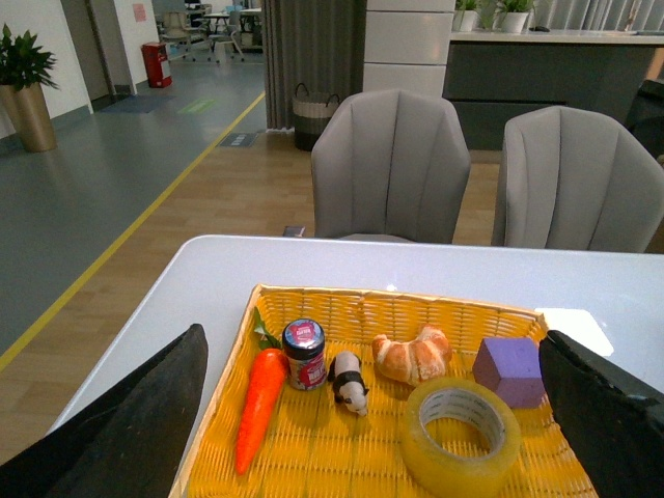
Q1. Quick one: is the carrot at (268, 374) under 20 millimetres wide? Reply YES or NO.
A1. NO.

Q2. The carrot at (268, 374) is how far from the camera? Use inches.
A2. About 18.4 inches.

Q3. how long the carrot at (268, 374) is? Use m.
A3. About 0.134 metres.

